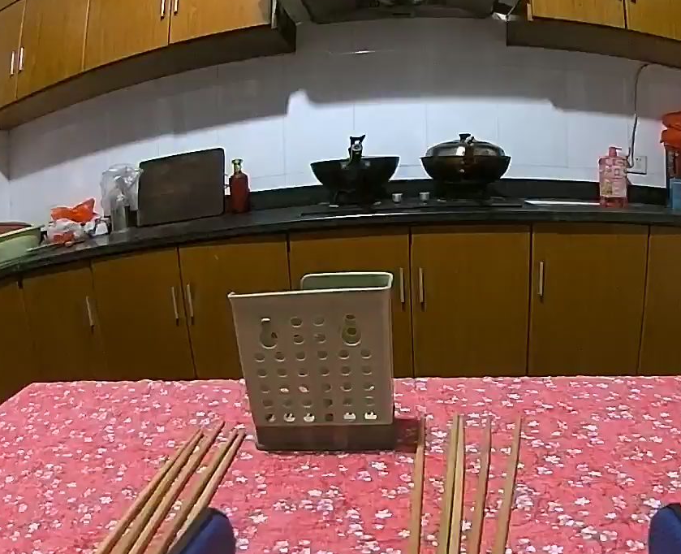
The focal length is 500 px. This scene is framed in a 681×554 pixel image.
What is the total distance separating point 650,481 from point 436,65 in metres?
1.975

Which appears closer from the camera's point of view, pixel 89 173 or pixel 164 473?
pixel 164 473

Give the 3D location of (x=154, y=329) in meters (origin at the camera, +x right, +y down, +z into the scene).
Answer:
(-0.661, 0.157, 1.676)

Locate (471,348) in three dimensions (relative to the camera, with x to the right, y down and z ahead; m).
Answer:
(0.422, 0.230, 1.566)

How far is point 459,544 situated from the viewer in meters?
0.274

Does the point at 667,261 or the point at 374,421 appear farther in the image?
the point at 667,261

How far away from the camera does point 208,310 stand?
1640 mm

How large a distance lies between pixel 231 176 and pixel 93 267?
2.289 ft

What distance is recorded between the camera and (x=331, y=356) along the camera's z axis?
1.330ft

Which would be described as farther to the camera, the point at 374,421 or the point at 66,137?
the point at 66,137

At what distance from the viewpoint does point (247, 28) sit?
5.486 feet

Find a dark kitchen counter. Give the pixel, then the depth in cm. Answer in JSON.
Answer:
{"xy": [609, 210], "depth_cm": 145.7}

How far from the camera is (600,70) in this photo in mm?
1869

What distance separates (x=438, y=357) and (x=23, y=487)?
53.65 inches

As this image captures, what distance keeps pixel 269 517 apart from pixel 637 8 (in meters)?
2.030

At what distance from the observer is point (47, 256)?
5.662 feet

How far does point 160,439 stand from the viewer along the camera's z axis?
0.469 metres

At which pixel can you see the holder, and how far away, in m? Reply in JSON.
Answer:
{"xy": [321, 357], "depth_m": 0.409}

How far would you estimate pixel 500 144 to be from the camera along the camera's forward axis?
1.981 metres
